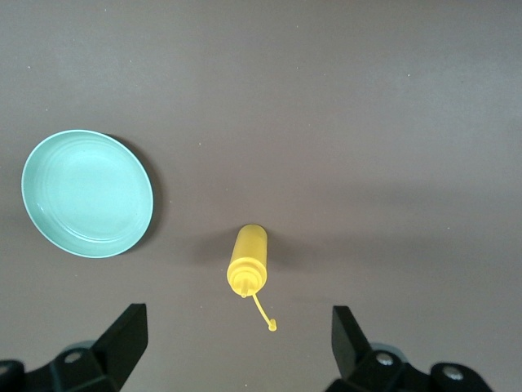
Q: If this photo were placed immediately to the right of another photo, would the green plate @ (x=87, y=189) be closer to the join than to this photo's outer edge?
A. yes
B. no
A: A.
Q: Should a planner that only sees the left half of the picture be able to grasp the green plate @ (x=87, y=189)?
A. yes
B. no
A: A.
